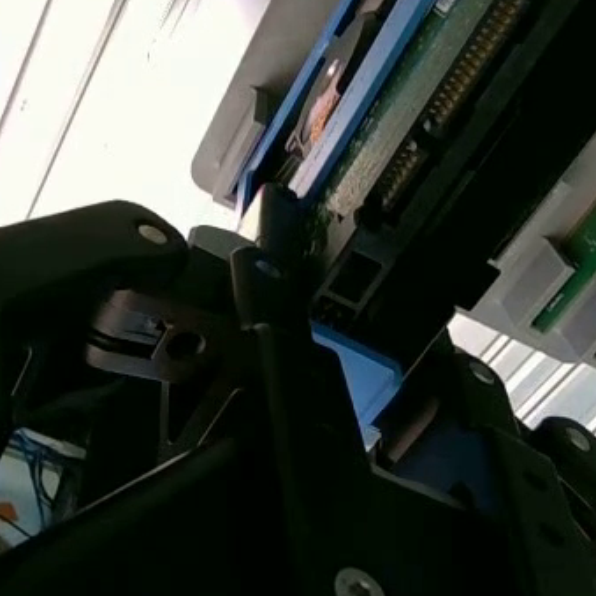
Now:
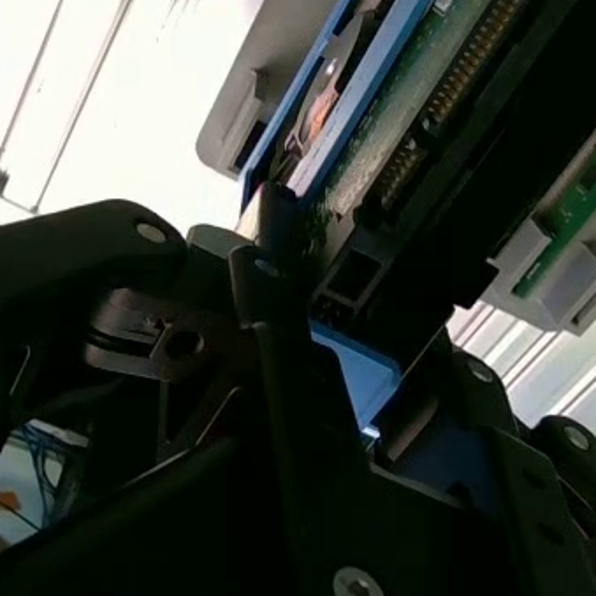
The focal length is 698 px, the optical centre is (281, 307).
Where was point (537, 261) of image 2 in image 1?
[559, 292]
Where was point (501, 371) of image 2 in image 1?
[517, 397]
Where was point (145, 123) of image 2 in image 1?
[137, 143]
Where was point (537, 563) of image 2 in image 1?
on the gripper
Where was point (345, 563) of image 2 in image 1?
on the gripper
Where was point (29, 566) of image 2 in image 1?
on the gripper
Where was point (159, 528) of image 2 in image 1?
on the gripper
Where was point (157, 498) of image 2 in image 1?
on the gripper
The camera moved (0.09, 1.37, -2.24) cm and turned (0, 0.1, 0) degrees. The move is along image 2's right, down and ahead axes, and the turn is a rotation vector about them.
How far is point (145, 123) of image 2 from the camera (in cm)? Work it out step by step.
Match in image 1: (137, 143)
Lens distortion: small
With the camera's turn undone = (137, 143) rotated by (0, -0.1, 0) degrees = (136, 143)
Parallax in y = 143 - 123 = 20 px
Pixels from centre = 143 - 307 = -164 px
Depth = (focal length · move down - pixels from centre · move ahead) / parallax = (698 · 1.37 - (-164) · (-2.24)) / 20 = (956.26 - 367.36) / 20 = 588.9 / 20 = 29.4 cm
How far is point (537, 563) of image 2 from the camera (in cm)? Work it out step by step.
Match in image 1: it moves with the camera, so can't triangulate
Depth by eye ≈ 8.1 cm
